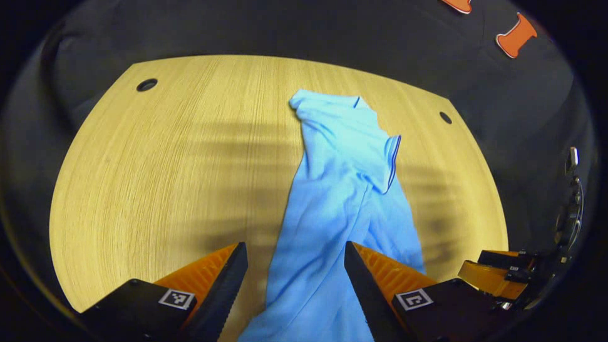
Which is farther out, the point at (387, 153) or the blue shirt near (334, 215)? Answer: The more distant is the point at (387, 153).
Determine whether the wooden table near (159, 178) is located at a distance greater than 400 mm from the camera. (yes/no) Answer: No.
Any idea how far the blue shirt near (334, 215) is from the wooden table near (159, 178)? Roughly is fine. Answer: The distance is about 270 mm.
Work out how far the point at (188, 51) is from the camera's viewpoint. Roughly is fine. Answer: 370 mm or so.
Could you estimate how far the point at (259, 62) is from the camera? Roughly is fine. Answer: I'd say 436 mm.
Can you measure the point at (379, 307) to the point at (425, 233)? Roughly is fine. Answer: Close to 248 mm.
